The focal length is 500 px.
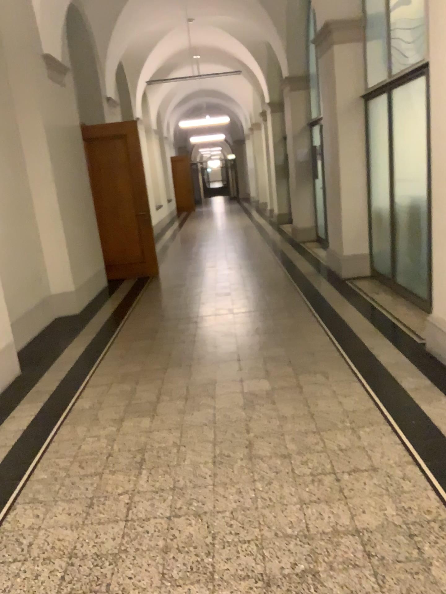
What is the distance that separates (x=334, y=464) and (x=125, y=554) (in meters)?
1.09

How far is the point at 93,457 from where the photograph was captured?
2.83 metres

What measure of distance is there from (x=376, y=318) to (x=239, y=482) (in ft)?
8.85

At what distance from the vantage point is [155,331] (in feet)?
16.2

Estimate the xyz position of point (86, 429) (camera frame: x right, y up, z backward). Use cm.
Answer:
(-88, -85, -317)

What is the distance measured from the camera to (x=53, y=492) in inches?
100

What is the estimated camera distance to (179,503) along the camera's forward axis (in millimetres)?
2357

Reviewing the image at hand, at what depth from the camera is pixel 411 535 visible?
2.02 metres

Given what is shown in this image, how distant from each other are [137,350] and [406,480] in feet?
8.94

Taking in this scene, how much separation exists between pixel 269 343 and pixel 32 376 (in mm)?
2024

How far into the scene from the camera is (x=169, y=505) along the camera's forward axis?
2.35 m

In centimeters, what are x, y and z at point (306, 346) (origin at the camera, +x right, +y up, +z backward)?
(70, -43, -424)

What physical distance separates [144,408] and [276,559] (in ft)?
5.31

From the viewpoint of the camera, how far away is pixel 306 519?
2160 millimetres

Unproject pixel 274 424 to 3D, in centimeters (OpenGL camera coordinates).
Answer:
(30, -77, -298)

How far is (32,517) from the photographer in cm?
237

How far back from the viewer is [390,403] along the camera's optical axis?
3.07 m

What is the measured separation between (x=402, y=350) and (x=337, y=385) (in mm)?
765
